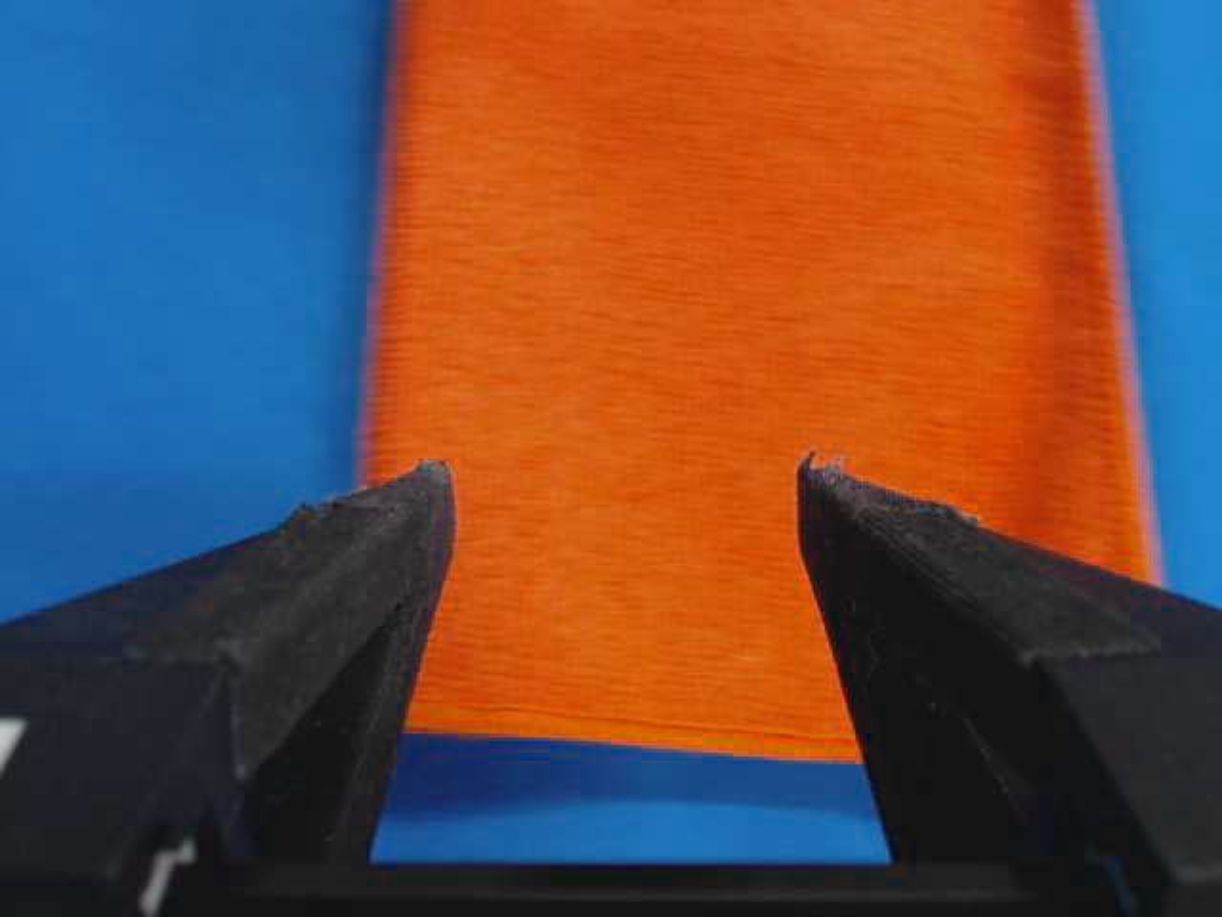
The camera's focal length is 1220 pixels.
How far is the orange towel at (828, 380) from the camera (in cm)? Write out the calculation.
Actual size ≈ 15.4 cm
Edge pixels: (373, 380), (1123, 380)
Size in pixels = 1123 - 373 = 750 px
Distance = focal length * actual size / size in pixels = 1220 * 15.4 / 750 = 25.1 cm
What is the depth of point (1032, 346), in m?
0.25
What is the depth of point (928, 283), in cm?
25.5
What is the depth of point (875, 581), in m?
0.12
